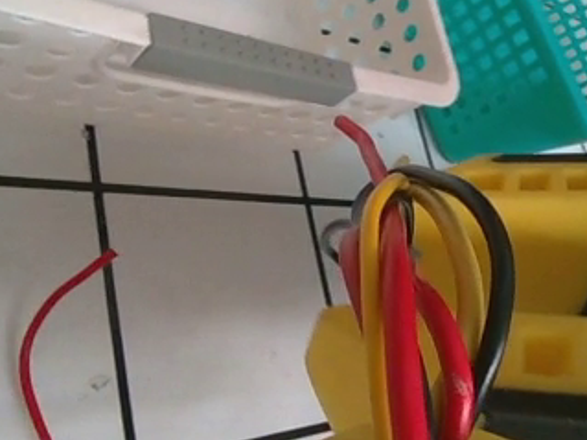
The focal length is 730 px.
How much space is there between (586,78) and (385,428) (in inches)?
21.34

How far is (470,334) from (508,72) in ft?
0.996

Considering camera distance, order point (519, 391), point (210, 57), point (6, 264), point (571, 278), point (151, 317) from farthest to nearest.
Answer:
point (151, 317) > point (6, 264) > point (210, 57) > point (571, 278) > point (519, 391)

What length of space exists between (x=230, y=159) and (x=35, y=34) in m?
0.121

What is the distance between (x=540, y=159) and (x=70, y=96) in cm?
15.9

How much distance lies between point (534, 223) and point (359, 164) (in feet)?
0.711

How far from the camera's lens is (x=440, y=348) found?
7.7 cm

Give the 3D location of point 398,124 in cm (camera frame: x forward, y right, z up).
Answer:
(40.4, 5.9, 5.4)

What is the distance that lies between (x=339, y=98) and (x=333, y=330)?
0.487ft

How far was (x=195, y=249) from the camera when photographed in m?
0.293

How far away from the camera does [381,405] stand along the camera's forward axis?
0.070m

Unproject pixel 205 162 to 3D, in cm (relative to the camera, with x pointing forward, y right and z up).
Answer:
(31.0, -3.6, 2.4)

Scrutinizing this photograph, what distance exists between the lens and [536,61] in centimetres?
34.0

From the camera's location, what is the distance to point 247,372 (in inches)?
11.29

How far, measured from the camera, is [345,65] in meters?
0.255

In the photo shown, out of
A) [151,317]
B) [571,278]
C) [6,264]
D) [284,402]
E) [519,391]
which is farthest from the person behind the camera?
[284,402]

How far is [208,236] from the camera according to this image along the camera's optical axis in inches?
11.76

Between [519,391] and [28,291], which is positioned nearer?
[519,391]

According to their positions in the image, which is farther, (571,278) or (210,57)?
(210,57)

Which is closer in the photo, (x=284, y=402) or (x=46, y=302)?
(x=46, y=302)

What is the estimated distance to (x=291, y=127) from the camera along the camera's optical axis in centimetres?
31.1

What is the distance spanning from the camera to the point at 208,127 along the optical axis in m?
0.299

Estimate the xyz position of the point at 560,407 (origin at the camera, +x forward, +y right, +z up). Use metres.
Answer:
(0.099, 0.037, -0.026)
